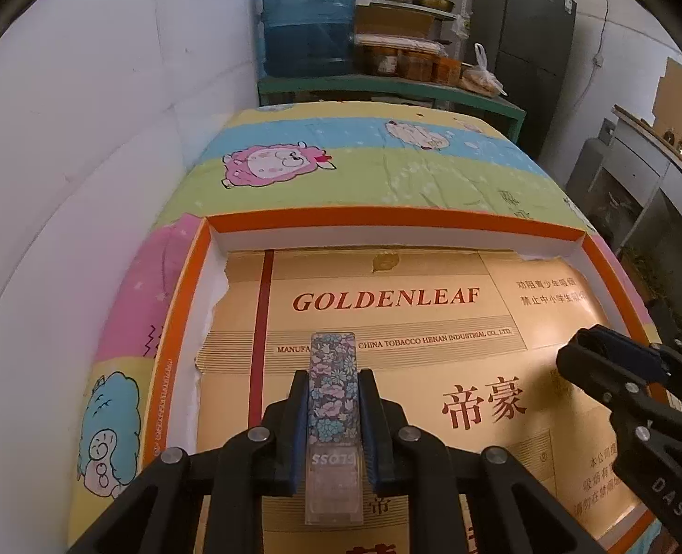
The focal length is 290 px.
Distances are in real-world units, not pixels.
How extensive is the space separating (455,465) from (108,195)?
26.1cm

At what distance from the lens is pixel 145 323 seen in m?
0.147

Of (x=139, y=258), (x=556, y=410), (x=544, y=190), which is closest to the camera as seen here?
(x=556, y=410)

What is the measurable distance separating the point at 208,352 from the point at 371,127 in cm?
36.1

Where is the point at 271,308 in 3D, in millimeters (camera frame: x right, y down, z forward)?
(-38, 17, 155)

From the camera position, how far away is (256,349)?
0.137 m

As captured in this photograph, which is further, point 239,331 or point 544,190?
point 544,190

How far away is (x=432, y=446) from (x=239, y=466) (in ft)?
0.177

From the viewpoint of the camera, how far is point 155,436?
0.269 ft

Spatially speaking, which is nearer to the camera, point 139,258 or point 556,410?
point 556,410

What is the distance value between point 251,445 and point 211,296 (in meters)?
0.107

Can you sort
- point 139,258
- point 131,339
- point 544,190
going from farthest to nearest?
point 544,190 → point 139,258 → point 131,339

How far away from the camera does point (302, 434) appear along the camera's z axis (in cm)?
8.3

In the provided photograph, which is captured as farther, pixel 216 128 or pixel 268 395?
pixel 216 128

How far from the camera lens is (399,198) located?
23.8 cm

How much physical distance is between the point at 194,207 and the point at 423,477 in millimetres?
256

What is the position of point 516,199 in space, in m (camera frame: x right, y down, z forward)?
(0.190, -0.089, 0.263)

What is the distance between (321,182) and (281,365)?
176 mm

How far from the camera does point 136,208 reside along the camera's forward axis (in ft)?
0.657

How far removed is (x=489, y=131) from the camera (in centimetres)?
43.5

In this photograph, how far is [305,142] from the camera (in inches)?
12.67

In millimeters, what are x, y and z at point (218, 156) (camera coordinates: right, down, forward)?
(-147, -150, 305)

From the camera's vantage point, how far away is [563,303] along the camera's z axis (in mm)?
163
